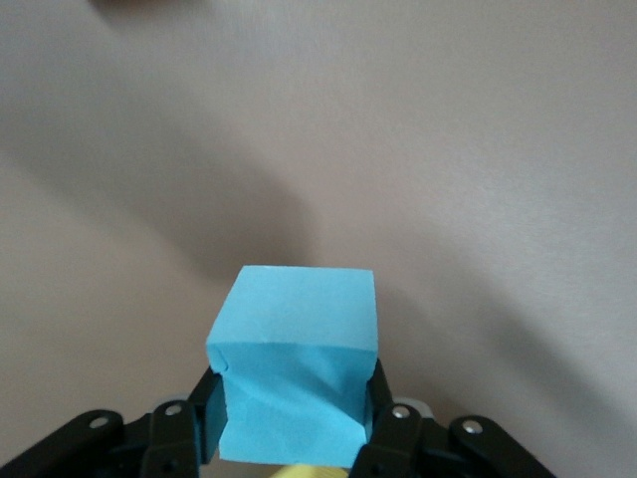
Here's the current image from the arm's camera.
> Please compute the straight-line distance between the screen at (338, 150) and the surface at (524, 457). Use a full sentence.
I can't tell, because I don't see any screen.
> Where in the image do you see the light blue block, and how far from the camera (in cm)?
(294, 362), 12.9 centimetres
